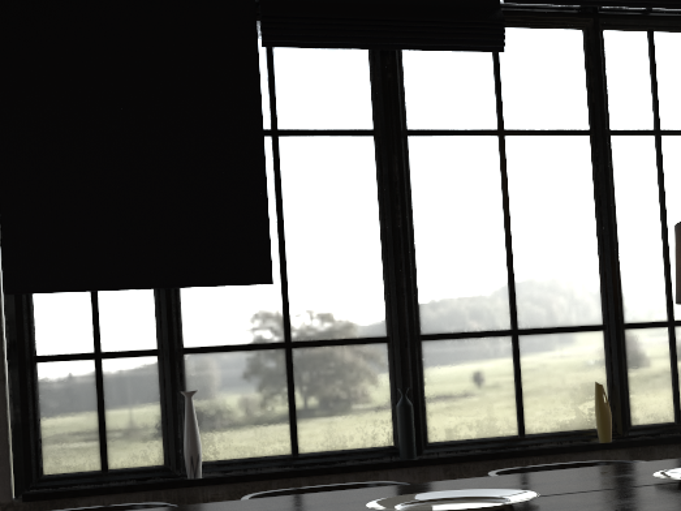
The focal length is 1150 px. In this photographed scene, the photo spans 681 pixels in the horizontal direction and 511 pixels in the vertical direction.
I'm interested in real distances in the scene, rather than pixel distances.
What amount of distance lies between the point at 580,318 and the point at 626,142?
0.99 metres

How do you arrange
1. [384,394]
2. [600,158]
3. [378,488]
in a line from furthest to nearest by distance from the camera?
[600,158], [384,394], [378,488]

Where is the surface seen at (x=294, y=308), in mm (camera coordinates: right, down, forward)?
(-221, 258, 5635)

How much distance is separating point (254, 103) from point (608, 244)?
78.2 inches

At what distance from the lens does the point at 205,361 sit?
5.50 meters

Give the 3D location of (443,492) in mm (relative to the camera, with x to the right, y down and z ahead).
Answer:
(334, 769, 3701)

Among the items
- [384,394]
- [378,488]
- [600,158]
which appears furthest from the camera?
[600,158]

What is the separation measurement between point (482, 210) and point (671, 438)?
1.54 meters

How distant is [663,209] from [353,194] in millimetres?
1725

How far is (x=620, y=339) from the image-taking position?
6.00 meters

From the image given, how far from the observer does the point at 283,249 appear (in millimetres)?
5649

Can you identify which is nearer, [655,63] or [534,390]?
[534,390]

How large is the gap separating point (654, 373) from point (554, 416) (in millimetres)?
630

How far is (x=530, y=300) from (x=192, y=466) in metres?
1.93

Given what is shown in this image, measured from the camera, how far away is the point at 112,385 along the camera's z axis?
538cm

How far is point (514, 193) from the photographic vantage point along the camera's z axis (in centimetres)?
599

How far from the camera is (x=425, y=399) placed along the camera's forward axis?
18.8ft

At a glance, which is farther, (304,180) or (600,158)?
(600,158)

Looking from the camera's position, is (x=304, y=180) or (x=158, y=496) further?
(x=304, y=180)

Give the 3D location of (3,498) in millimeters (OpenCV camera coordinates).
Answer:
(-1488, 1073, 5107)

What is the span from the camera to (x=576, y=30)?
20.3ft

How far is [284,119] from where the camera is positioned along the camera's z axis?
18.8 feet

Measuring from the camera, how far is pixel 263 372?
219 inches
